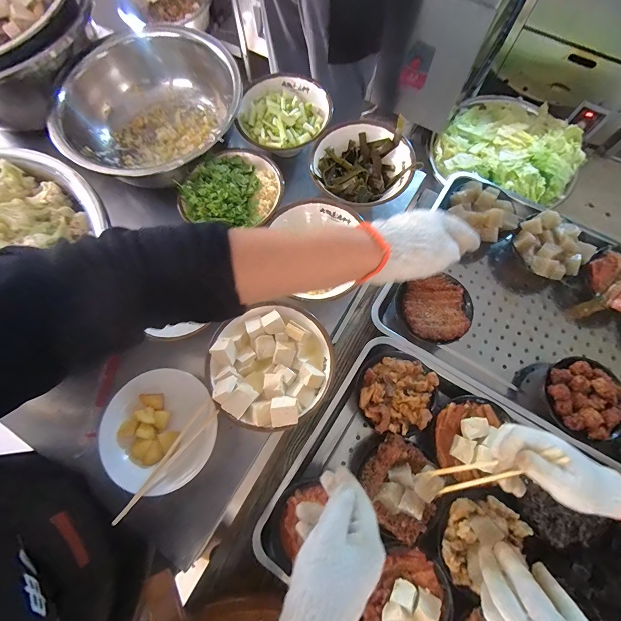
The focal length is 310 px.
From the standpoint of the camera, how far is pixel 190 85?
0.647 m

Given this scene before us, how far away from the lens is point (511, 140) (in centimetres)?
125.4

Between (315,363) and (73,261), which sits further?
(315,363)

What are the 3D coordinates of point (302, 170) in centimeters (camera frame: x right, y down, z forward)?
(-1.7, -28.9, 63.4)

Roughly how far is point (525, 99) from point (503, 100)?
0.280 ft

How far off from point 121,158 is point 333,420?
68.4 cm

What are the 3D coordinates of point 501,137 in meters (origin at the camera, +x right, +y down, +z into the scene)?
(0.788, -0.713, 1.270)

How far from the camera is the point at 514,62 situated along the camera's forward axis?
1.297 metres

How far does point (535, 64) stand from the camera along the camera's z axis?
4.129ft

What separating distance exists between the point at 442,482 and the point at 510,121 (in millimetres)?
1511

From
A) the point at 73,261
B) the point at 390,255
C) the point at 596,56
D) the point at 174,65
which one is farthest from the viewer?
the point at 596,56

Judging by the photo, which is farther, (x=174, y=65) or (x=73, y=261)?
(x=174, y=65)

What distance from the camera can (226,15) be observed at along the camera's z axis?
1676 millimetres

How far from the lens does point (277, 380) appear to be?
0.435 meters

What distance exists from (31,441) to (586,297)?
0.992m

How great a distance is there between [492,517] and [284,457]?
32.0 cm

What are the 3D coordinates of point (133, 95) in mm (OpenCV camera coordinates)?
(-381, -462, 661)

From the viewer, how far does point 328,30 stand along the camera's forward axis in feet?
2.846

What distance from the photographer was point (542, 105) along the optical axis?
52.04 inches

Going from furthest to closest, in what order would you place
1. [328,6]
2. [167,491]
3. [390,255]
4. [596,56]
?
[596,56] → [328,6] → [167,491] → [390,255]

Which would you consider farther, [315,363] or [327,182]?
[327,182]

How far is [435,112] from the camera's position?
122.8 cm

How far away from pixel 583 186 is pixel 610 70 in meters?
0.561
